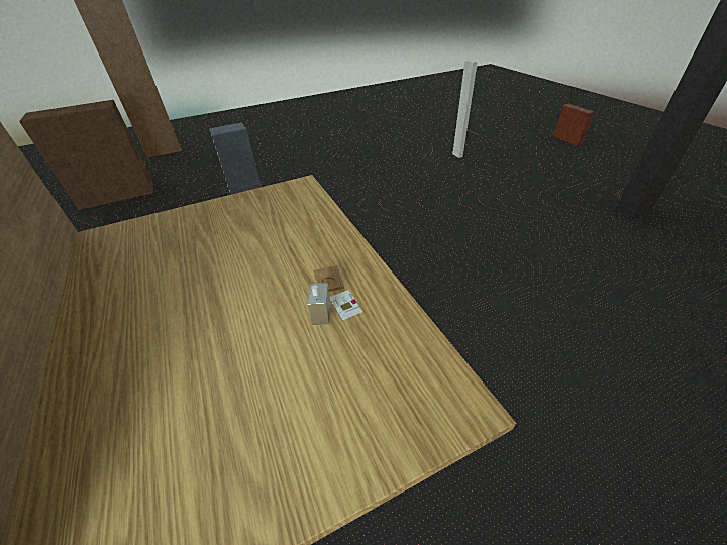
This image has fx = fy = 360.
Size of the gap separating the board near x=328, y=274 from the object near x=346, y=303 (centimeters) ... 1.1 centimeters
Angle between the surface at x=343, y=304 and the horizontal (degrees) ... 0 degrees
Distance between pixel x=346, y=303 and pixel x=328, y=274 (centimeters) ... 11.5 centimeters
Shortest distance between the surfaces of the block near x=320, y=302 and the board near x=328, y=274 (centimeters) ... 3.7 centimeters
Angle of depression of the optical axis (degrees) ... 42 degrees
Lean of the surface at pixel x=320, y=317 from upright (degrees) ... 0 degrees
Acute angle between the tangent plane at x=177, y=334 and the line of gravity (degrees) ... 90 degrees
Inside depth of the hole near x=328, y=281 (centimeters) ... 0.5 centimeters
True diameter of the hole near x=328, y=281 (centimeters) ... 3.3 centimeters
